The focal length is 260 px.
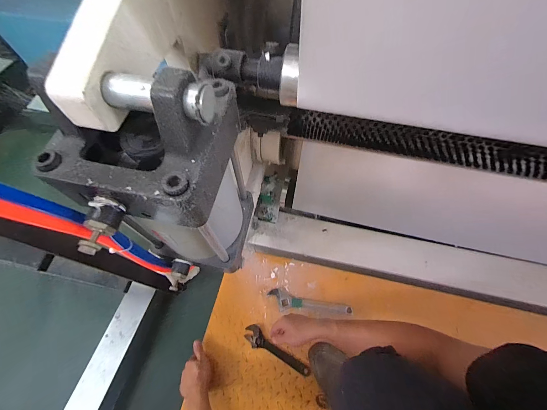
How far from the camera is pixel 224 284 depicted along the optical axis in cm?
77.7

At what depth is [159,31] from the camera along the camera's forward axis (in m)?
0.24

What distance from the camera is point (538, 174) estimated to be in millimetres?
442

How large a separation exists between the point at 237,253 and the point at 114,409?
2.953 ft

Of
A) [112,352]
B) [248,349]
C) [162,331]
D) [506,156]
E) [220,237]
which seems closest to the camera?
[220,237]

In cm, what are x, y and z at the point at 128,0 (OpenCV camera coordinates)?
(-11.2, -15.8, 19.8)

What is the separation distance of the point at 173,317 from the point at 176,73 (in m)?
1.06

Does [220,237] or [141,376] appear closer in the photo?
[220,237]

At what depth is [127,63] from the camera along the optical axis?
21.0cm

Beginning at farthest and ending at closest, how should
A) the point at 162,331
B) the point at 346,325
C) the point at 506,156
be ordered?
the point at 162,331 > the point at 346,325 > the point at 506,156

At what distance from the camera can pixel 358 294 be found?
75.3cm

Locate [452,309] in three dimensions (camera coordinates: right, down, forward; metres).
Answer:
(0.503, 0.295, 0.724)

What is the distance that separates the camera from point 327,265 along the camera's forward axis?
2.579 ft

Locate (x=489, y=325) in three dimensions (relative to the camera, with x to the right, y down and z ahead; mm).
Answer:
(594, 331, 708)

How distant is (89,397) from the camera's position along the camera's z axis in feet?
2.67

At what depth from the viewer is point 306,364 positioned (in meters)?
0.67

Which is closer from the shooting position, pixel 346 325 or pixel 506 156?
pixel 506 156

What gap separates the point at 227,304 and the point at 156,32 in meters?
0.69

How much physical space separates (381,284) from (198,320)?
0.77m

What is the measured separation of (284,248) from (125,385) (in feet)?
2.39

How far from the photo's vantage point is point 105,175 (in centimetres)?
20.6

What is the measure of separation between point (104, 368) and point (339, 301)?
807mm

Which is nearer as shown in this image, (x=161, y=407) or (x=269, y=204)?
(x=269, y=204)
